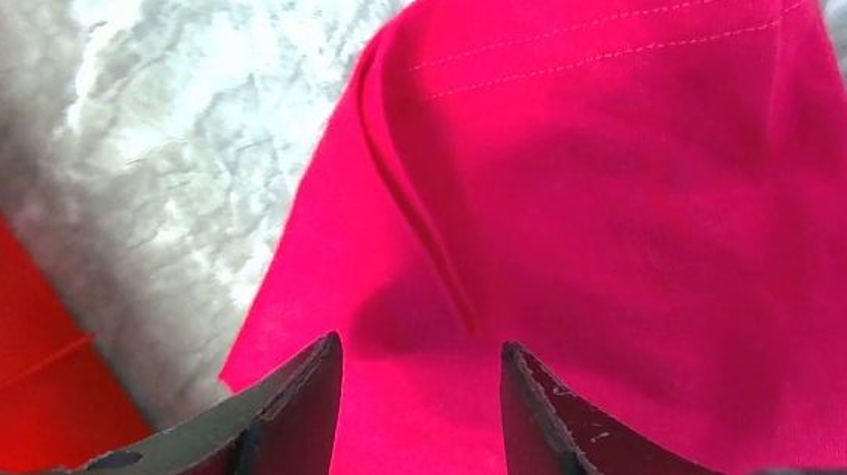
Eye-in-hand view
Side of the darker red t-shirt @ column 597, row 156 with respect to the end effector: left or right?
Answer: For the darker red t-shirt @ column 597, row 156, it's right.
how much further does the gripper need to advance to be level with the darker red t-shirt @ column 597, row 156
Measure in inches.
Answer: About 1.0 inches along the axis.
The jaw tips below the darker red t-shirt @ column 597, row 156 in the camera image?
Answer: Yes.
